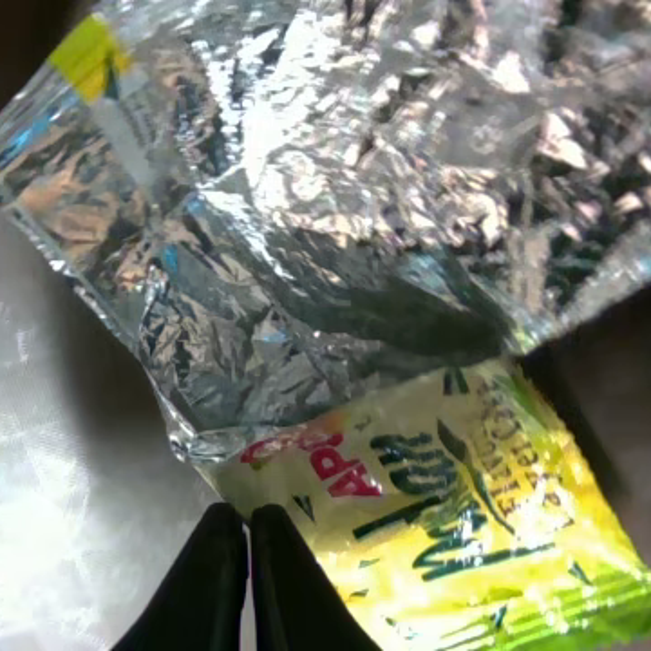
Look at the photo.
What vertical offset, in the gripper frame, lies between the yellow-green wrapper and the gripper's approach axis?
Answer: Up 1.0 centimeters
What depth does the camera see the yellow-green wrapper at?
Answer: 9.1 centimeters
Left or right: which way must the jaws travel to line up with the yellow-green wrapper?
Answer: Right
